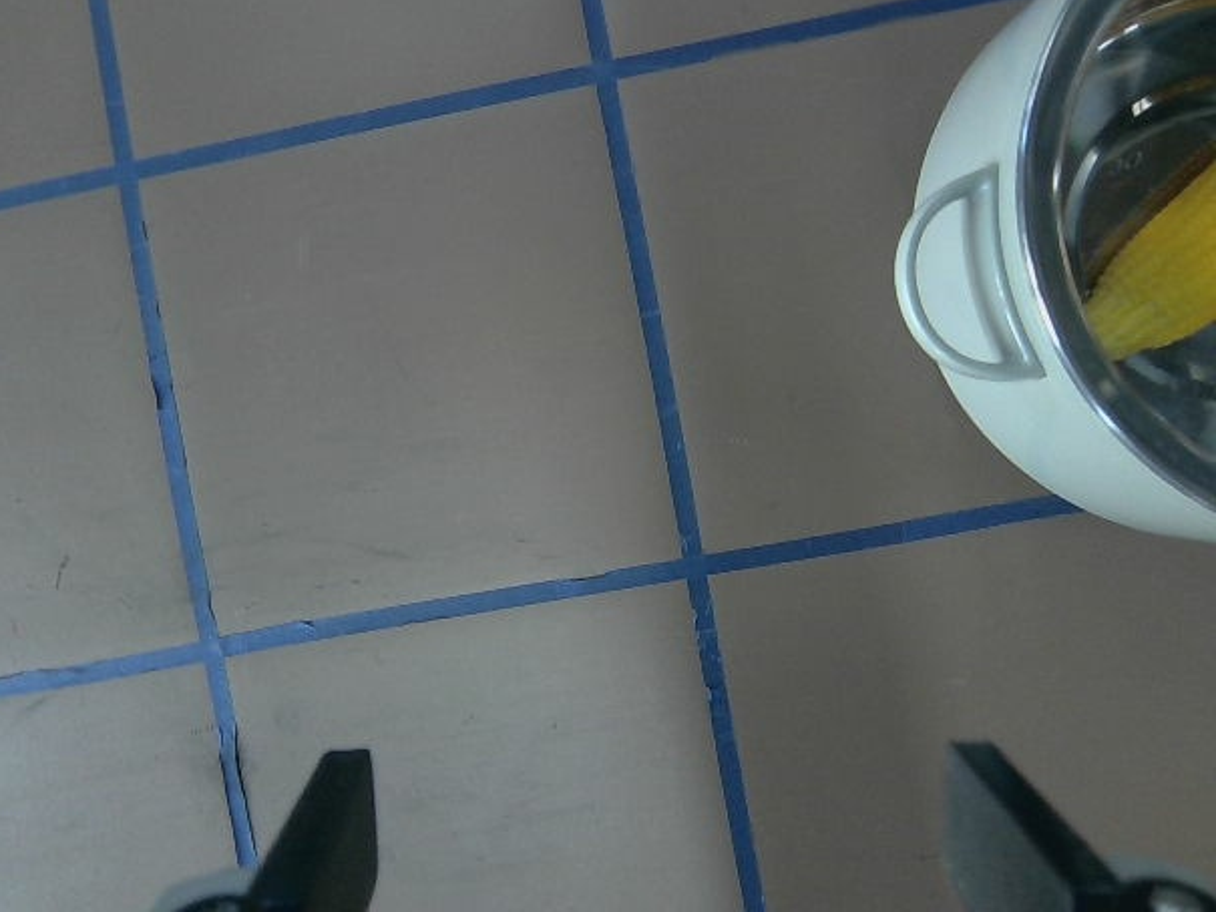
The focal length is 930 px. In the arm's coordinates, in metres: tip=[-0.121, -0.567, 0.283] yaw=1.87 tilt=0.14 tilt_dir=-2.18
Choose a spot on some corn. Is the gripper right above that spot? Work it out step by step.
Corn: pixel (1150, 300)
Spot straight below the gripper: (655, 554)
Error right in the picture ≈ 0.183 m
Error up in the picture ≈ 0.106 m
Picture right, in the arm's axes = (cos(yaw), sin(yaw)) = (cos(1.87), sin(1.87)) = (-0.295, 0.956)
Picture up, in the arm's axes = (-sin(yaw), cos(yaw)) = (-0.956, -0.295)
Move = error right * picture right + error up * picture up = 0.183 * (-0.295, 0.956) + 0.106 * (-0.956, -0.295) = (-0.155, 0.144) m
Goal = tip + move = (-0.121, -0.567) + (-0.155, 0.144) = (-0.276, -0.423) m
Length of the move = sqrt((-0.155)^2 + 0.144^2) = 0.212 m
Lined up (within 0.02 m)? 0.212 >= 0.02, so no
